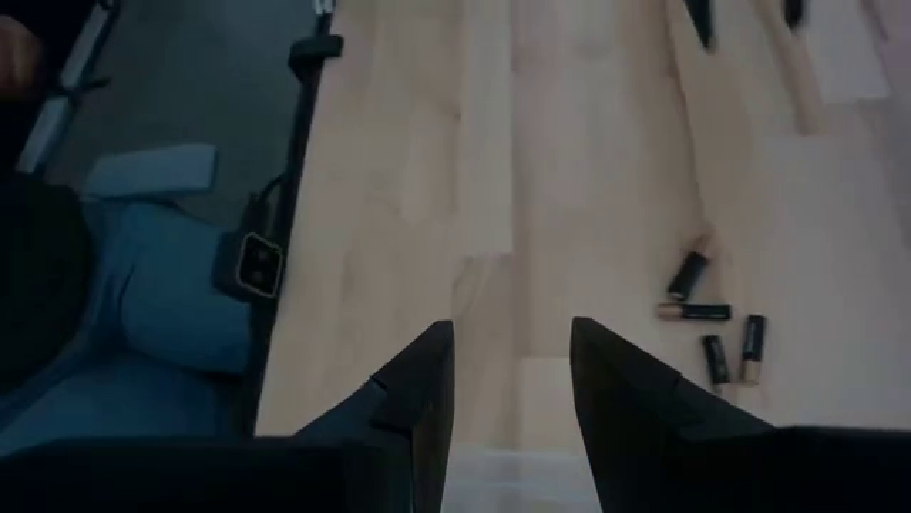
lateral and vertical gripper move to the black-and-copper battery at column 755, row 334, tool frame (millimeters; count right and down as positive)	[174, 89]
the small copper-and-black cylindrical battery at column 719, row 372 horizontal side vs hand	right
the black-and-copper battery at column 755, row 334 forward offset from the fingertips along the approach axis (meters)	0.16
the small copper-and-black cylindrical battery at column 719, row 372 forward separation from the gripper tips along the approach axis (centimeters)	15
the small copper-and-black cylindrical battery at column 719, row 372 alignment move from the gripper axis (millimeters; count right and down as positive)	[150, 110]
